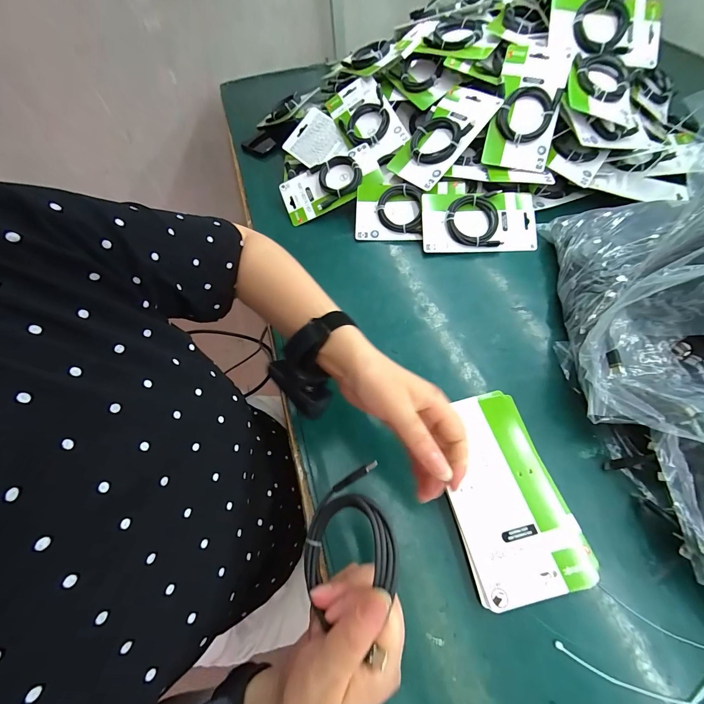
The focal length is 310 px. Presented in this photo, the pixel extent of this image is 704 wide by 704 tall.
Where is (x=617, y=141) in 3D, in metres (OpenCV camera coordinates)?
(0.432, -0.342, 0.512)

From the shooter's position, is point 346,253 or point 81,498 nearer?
point 81,498

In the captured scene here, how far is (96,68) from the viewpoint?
89.1 centimetres

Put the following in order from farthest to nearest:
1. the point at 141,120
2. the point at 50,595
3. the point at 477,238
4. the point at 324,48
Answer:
the point at 141,120 > the point at 324,48 > the point at 477,238 > the point at 50,595

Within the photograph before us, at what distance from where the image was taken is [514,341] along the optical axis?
416 millimetres

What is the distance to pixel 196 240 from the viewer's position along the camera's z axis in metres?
0.29

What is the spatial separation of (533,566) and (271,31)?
1.30 meters

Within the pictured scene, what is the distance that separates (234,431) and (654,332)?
1.386ft

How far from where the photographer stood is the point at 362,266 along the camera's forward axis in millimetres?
498

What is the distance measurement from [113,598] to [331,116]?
2.417 feet

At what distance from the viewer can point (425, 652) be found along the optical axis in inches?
10.24

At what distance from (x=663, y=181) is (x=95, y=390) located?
85.8cm

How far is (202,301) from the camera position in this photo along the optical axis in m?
0.31

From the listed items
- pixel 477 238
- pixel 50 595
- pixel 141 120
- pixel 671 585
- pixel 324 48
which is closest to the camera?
pixel 50 595

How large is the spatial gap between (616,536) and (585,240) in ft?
1.19

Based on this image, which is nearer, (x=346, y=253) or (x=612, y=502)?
(x=612, y=502)

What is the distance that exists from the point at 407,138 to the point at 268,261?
39.5 cm

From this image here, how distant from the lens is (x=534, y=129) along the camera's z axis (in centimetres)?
50.6

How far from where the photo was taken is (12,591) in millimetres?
141

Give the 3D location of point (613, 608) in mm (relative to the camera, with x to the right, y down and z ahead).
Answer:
(225, 221, 271)

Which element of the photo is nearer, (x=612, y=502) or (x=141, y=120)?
(x=612, y=502)

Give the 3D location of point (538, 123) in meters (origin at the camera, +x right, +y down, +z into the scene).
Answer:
(0.298, -0.366, 0.503)

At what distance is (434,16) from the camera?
22.23 inches
